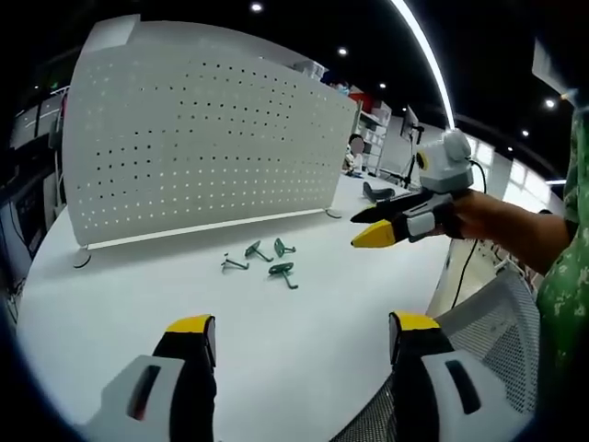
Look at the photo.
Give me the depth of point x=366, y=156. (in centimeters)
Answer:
Roughly 417.3 centimeters
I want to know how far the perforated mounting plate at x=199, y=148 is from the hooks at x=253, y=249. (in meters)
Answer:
Roughly 0.213 meters
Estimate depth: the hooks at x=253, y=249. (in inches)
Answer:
Roughly 13.6 inches
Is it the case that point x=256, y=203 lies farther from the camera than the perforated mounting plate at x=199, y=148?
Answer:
Yes
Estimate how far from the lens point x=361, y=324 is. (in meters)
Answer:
Roughly 0.246 meters
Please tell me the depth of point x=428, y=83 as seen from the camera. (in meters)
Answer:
Roughly 2.461 meters
